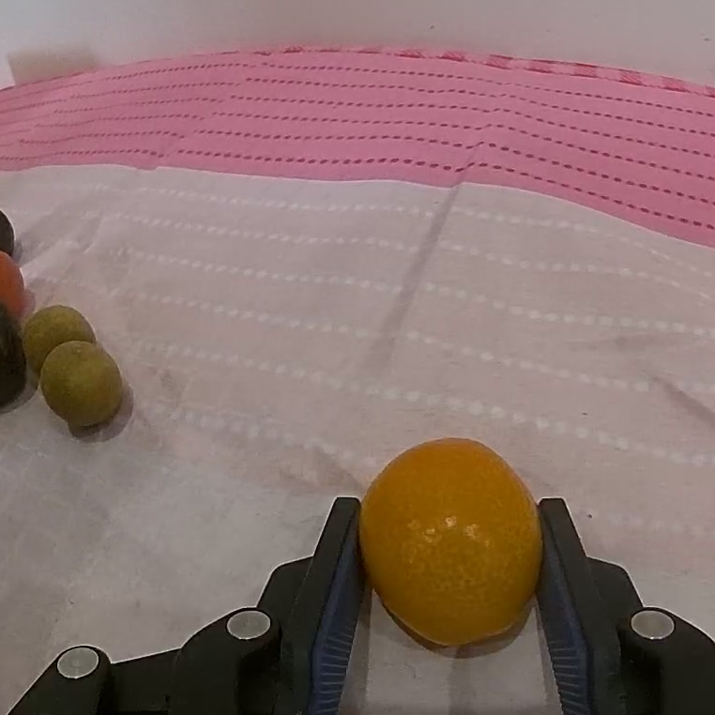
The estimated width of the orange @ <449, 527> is 3.4 centimeters.
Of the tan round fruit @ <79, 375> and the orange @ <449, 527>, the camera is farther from the tan round fruit.
